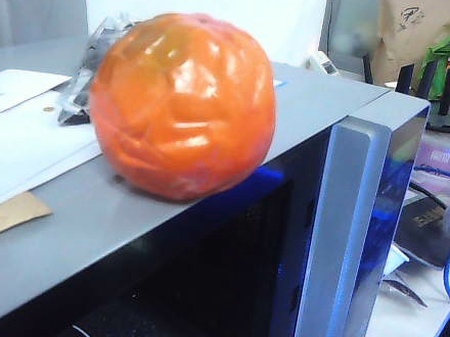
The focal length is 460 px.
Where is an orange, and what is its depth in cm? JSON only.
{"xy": [183, 104], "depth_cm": 16.3}
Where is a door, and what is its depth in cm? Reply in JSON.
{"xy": [352, 247], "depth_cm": 33.7}
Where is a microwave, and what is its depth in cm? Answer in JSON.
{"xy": [118, 228], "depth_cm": 18.5}
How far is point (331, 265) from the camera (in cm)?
34.9
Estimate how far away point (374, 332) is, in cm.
48.1
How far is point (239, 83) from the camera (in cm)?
16.9
